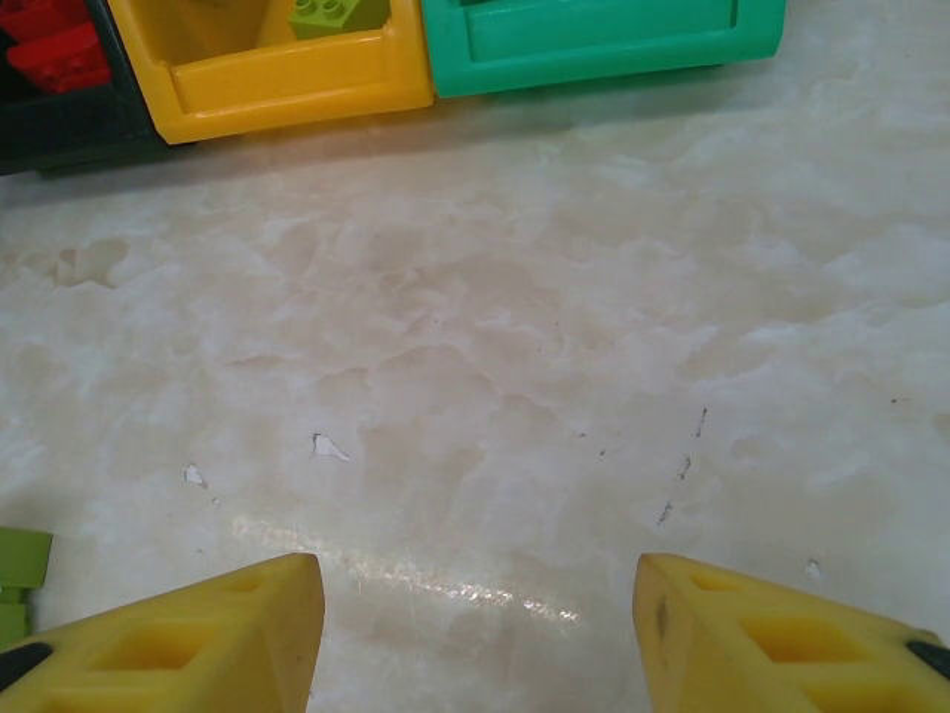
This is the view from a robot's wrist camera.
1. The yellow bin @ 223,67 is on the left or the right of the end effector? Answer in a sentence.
Relative to the end effector, the yellow bin @ 223,67 falls on the left.
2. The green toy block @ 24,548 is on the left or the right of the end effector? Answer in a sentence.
Relative to the end effector, the green toy block @ 24,548 falls on the left.
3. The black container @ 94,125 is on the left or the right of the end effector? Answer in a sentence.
Relative to the end effector, the black container @ 94,125 falls on the left.
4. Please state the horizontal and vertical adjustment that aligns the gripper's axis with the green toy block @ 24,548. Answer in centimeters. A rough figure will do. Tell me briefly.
It's 16 centimeters left and 8 centimeters down.
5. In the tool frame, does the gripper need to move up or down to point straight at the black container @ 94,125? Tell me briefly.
Shift up.
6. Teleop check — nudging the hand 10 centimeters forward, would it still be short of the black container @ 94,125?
yes
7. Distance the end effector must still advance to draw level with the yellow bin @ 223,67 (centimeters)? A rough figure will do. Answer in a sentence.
Along where the gripper points, the separation between its tips and the yellow bin @ 223,67 is 19 centimeters.
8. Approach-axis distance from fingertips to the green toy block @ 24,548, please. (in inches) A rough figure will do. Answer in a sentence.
Moving straight along its axis, the tool tip reaches the level of the green toy block @ 24,548 after 3 inches.
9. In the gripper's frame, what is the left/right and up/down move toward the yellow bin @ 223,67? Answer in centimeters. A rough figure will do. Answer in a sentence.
It's 10 centimeters left and 8 centimeters up in the gripper's frame.
